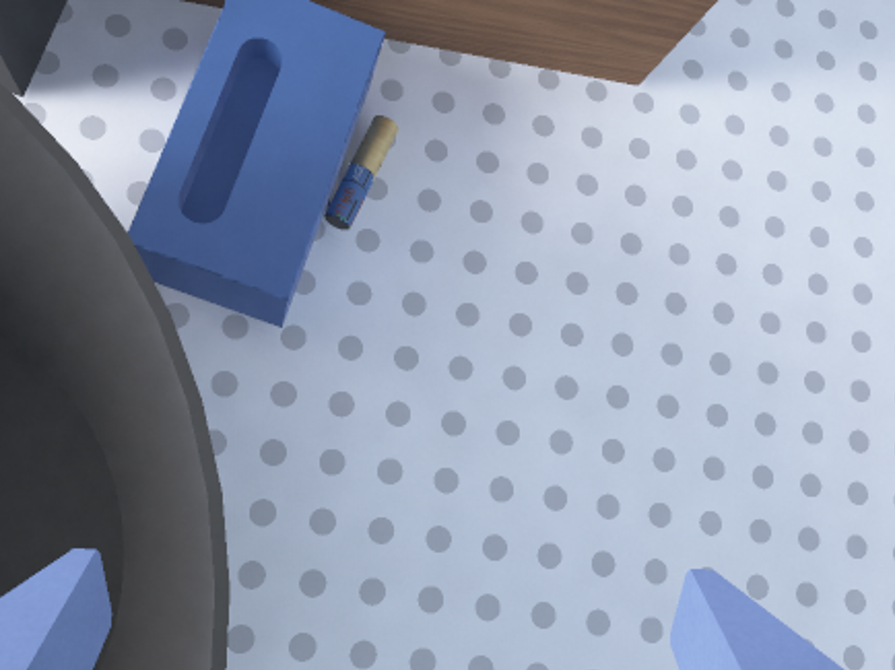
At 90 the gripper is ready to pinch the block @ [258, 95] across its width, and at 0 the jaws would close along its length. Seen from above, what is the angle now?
74 degrees
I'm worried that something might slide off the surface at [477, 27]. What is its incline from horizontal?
90 degrees
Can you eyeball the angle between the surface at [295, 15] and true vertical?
90 degrees
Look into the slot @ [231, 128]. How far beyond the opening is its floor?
1 cm
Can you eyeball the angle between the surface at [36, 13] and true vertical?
0 degrees
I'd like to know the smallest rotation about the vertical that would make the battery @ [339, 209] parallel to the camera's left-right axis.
67 degrees
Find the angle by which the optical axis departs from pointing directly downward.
20 degrees
